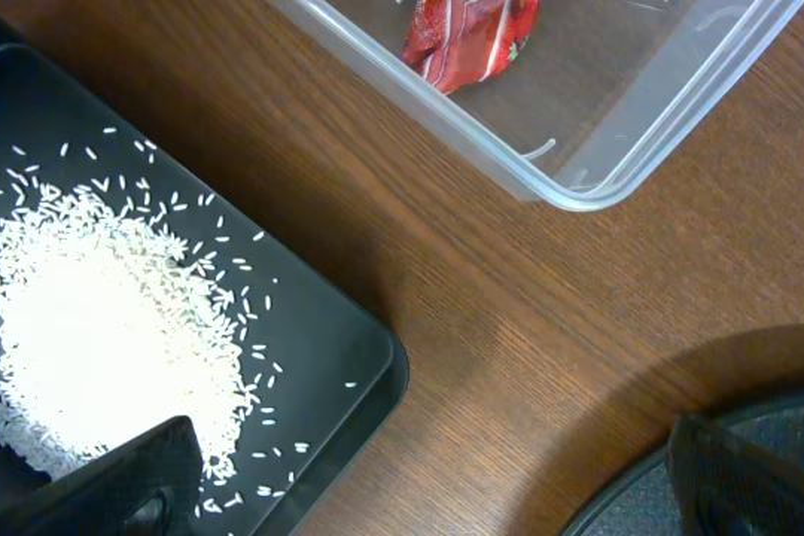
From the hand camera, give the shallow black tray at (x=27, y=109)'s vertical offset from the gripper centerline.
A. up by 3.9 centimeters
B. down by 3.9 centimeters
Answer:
A
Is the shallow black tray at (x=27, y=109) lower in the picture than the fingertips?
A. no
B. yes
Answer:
A
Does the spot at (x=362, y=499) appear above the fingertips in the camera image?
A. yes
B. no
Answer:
B
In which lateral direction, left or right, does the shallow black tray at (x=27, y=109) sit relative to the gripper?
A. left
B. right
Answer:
A
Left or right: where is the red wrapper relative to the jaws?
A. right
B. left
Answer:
A
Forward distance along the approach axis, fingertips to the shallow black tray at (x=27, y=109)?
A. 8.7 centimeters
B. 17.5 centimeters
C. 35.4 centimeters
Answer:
B
